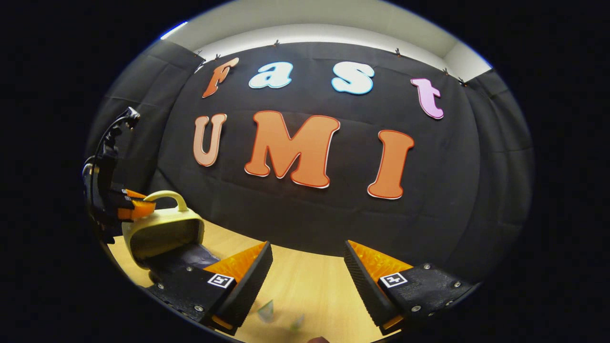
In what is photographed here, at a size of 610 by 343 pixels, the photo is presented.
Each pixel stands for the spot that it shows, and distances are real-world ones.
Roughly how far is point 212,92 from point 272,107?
0.464m

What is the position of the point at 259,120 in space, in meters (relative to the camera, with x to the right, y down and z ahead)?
(-0.205, -0.271, 0.592)

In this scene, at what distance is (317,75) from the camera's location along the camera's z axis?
1.786ft

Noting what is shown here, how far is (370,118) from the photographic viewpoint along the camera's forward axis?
1.721 ft

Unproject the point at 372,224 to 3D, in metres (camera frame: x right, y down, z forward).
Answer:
(0.269, 0.226, 0.561)

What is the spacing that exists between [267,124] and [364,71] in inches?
21.02

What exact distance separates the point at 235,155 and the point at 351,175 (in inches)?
19.83

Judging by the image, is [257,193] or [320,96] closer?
[320,96]

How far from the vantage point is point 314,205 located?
0.592m

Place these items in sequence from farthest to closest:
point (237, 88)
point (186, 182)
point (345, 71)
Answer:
point (186, 182) > point (237, 88) > point (345, 71)

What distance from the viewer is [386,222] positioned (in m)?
0.549

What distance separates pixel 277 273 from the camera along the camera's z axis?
45.4cm

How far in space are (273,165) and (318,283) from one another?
0.549 metres

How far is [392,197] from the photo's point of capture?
1.757 feet

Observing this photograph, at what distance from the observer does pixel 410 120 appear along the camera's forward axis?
0.493 meters

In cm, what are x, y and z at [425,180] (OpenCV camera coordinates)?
(50.4, 2.0, 50.4)

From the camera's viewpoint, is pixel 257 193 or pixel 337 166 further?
pixel 257 193

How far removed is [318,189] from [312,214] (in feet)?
0.383

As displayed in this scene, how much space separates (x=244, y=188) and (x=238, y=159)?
0.482ft

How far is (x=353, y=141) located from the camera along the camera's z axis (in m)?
0.542

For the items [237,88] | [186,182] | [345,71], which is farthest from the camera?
[186,182]

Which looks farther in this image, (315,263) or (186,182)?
(186,182)

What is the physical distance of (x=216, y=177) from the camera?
658 mm
